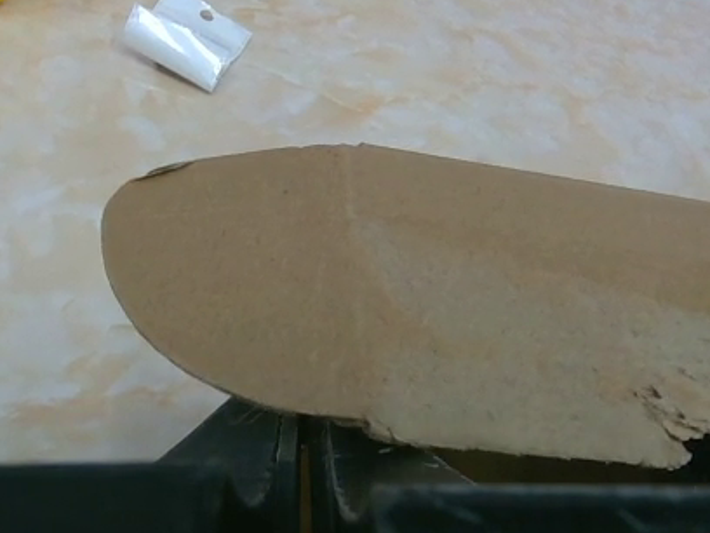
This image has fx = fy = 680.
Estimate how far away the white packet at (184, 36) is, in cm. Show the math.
Physical size ≈ 4.9 cm
Endpoints: (144, 7), (226, 66)
Size in pixels = √((226 - 144)² + (66 - 7)²) = 101 px
Distance = focal length · physical size / size in pixels = 680 · 4.9 / 101 = 33.0 cm
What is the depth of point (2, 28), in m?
0.339
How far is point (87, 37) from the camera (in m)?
0.352
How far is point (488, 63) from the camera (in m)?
0.436
